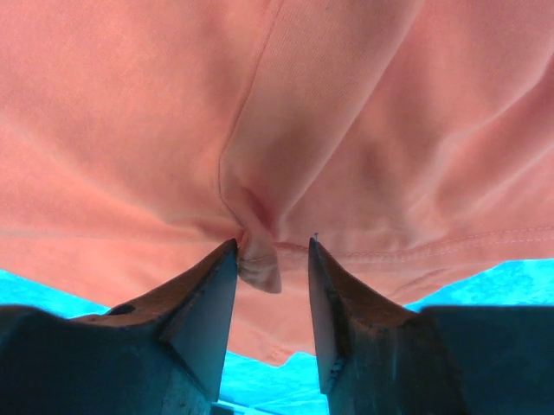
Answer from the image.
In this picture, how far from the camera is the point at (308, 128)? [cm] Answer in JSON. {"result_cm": 11.6}
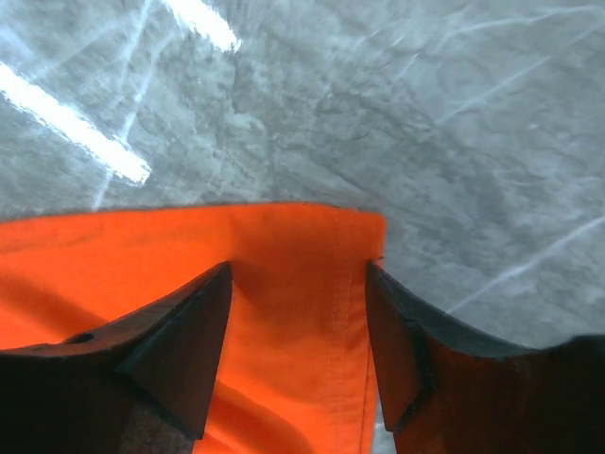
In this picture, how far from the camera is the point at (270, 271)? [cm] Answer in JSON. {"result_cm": 15.7}
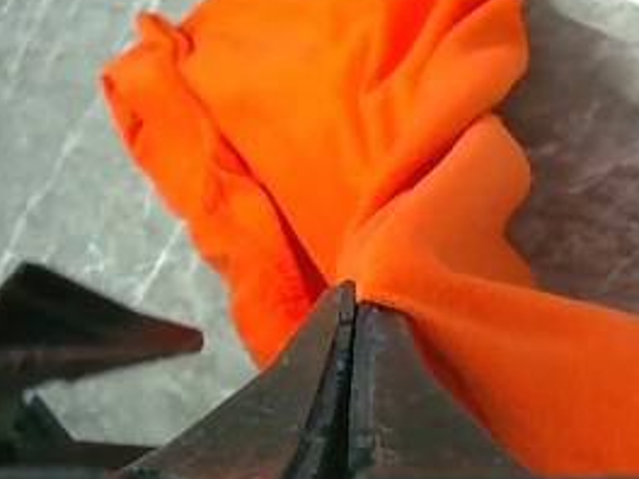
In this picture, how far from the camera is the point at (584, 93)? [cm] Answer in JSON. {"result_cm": 36.3}
